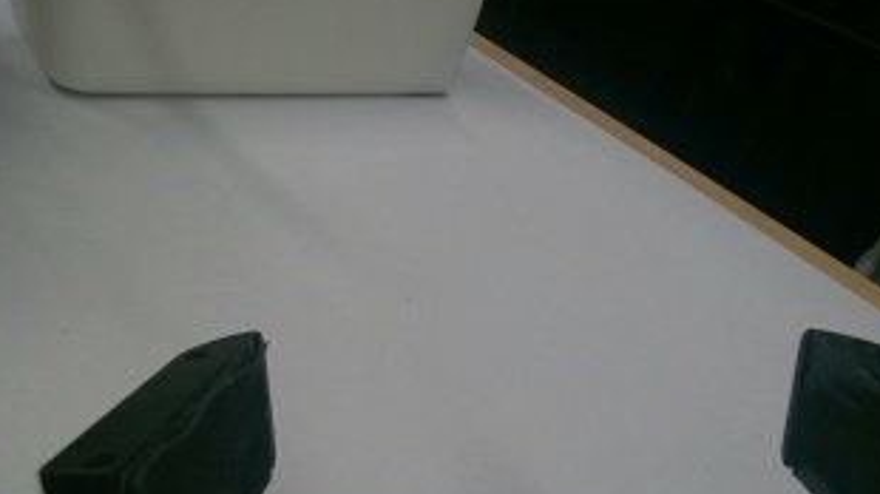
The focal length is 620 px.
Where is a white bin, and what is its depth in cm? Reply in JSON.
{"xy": [123, 35], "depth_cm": 30.6}
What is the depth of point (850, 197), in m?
1.61
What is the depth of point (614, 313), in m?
0.31
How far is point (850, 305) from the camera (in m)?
0.40
